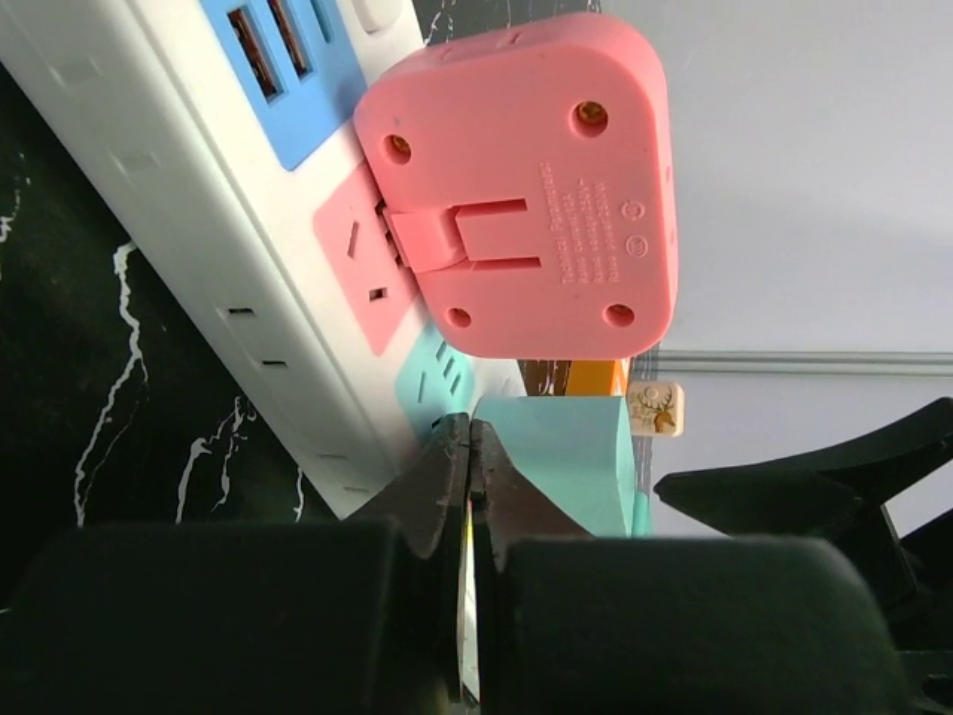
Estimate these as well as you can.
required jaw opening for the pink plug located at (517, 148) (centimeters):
5
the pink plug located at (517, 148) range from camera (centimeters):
10
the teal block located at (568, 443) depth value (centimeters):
15
